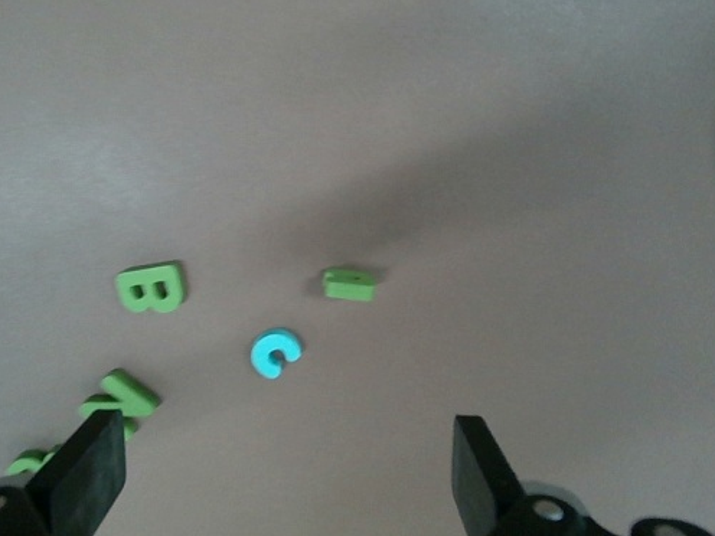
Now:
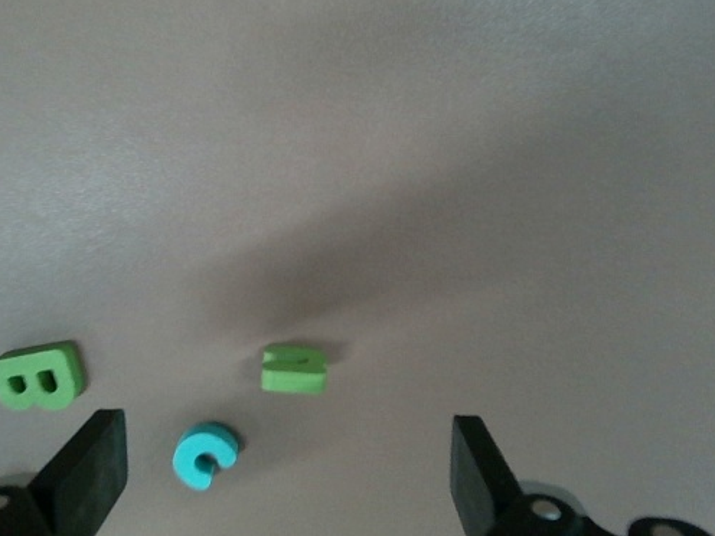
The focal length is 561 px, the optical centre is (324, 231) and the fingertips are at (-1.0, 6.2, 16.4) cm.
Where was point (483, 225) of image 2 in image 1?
[493, 181]
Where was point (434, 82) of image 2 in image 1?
[459, 71]
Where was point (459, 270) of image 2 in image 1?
[474, 214]
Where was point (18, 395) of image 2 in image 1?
[137, 300]
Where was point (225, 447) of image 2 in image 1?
[292, 345]
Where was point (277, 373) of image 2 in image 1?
[337, 284]
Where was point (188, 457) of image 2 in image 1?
[263, 353]
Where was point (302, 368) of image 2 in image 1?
[356, 282]
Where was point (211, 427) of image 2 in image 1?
[281, 330]
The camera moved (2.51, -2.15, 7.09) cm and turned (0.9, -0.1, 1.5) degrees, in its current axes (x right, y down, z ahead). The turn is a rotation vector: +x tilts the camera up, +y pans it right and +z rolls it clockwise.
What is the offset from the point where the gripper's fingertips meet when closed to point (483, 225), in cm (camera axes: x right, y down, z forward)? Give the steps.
Same point in image 1: (493, 181)
Lens distortion: small
Corrected for the turn = (493, 181) rotated by (-0.9, 0.1, -1.5) degrees = (493, 185)
Shift in y = 185 - 225 = -40 px
Pixels from centre = 185 - 231 = -46 px
Depth = (focal length * move down - pixels from centre * move ahead) / shift = (561 * (-2.15) - (-46) * 7.09) / (-40) = (-1206.15 - (-326.14)) / (-40) = -880.01 / (-40) = 22.0 cm
Right of the camera = (x - centre x) * depth / focal length = (483 - 324) * 22.0 / 561 = 6.2 cm
Down from the camera = (y - centre y) * depth / focal length = (225 - 231) * 22.0 / 561 = -0.2 cm
Offset = (right, down, depth) - fingertips = (6.2, -0.2, 22.0) - (-1.0, 6.2, 16.4) = (7.2, -6.4, 5.6) cm
Is that point where the fingertips would close? no
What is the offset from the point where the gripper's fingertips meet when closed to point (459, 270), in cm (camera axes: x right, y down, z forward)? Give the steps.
Same point in image 1: (474, 214)
Lens distortion: small
Corrected for the turn = (474, 214) rotated by (-0.9, 0.1, -1.5) degrees = (475, 219)
Shift in y = 219 - 270 = -51 px
Pixels from centre = 219 - 231 = -12 px
Depth = (focal length * move down - pixels from centre * move ahead) / shift = (561 * (-2.15) - (-12) * 7.09) / (-51) = (-1206.15 - (-85.08)) / (-51) = -1121.07 / (-51) = 22.0 cm
Right of the camera = (x - centre x) * depth / focal length = (459 - 324) * 22.0 / 561 = 5.3 cm
Down from the camera = (y - centre y) * depth / focal length = (270 - 231) * 22.0 / 561 = 1.5 cm
Offset = (right, down, depth) - fingertips = (5.3, 1.5, 22.0) - (-1.0, 6.2, 16.4) = (6.3, -4.7, 5.6) cm
Is that point where the fingertips would close? no
